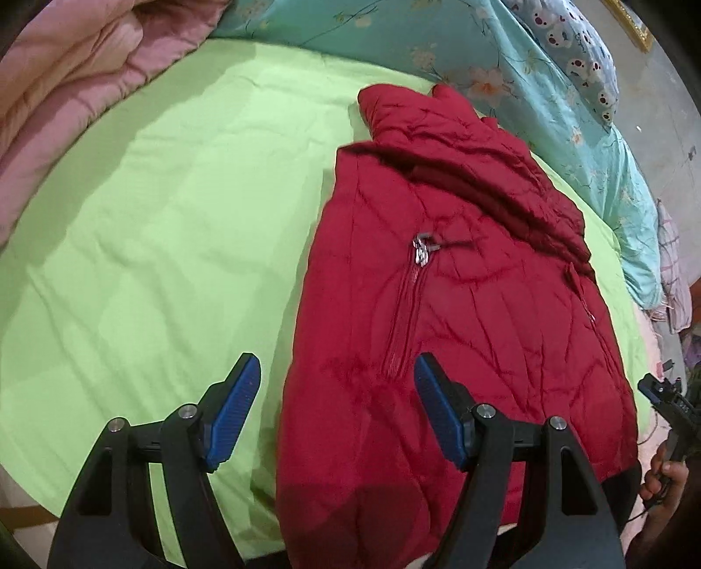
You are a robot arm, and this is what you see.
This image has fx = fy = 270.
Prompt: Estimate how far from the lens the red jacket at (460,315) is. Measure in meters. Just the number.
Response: 0.189

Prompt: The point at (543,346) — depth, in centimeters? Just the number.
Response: 21.1

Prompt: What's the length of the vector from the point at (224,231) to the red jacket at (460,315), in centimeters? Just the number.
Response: 19.3

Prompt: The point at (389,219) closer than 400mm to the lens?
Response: Yes.

